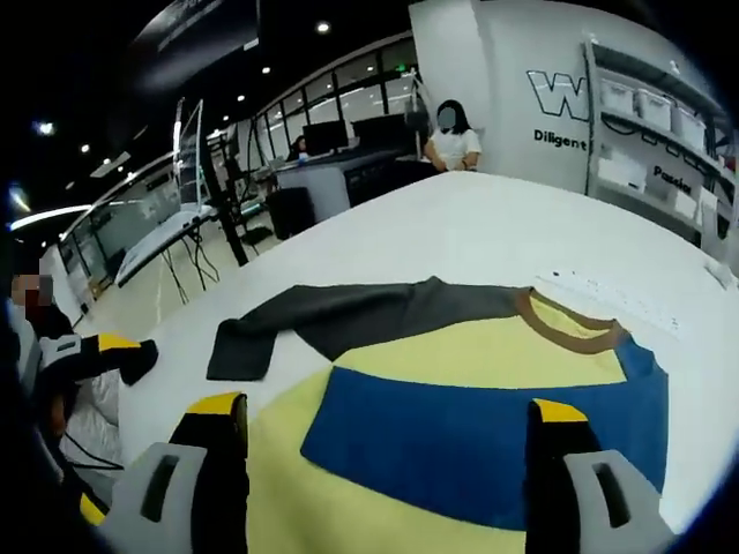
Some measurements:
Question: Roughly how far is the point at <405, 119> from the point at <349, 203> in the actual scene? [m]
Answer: 1.12

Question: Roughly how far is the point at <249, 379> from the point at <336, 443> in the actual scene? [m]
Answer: 0.12

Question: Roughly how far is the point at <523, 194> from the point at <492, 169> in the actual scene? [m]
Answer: 1.94

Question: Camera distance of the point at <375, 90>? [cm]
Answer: 274

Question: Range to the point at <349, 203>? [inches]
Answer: 76

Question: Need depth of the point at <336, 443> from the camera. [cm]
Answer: 15

